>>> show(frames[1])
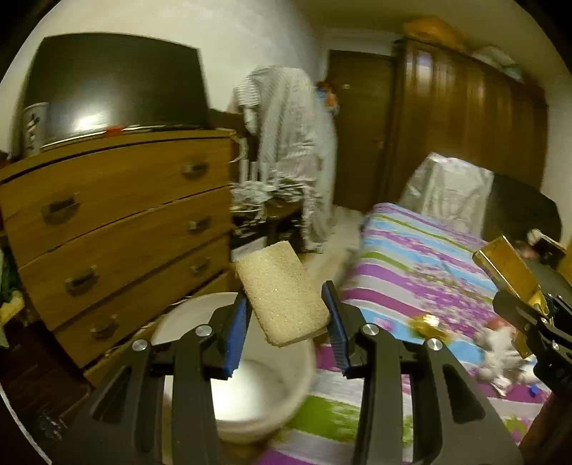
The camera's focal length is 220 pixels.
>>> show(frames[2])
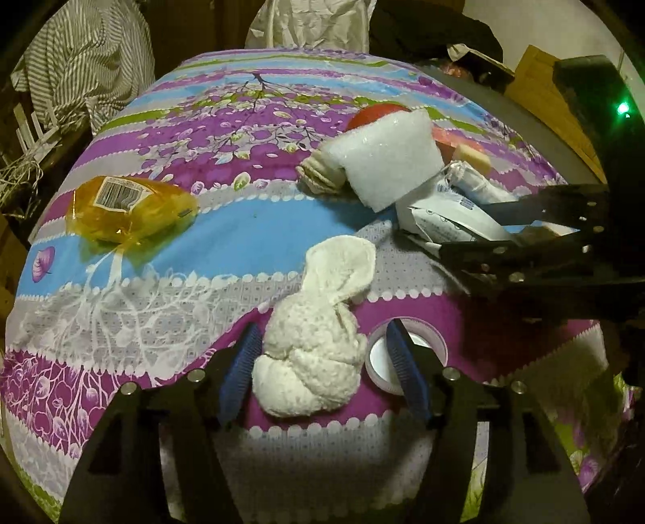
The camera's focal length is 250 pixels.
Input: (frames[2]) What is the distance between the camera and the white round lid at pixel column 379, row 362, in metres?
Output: about 0.112 m
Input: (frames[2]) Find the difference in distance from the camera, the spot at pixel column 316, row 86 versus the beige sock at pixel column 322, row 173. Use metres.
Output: about 0.184 m
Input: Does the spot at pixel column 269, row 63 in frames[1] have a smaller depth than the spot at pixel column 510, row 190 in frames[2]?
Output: no
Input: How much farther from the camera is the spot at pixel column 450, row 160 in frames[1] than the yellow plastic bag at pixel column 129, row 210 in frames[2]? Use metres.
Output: 1.285 m
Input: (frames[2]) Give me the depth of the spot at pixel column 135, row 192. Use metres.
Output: about 0.118 m
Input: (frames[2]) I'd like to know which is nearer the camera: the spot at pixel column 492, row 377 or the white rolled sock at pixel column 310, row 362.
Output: the white rolled sock at pixel column 310, row 362
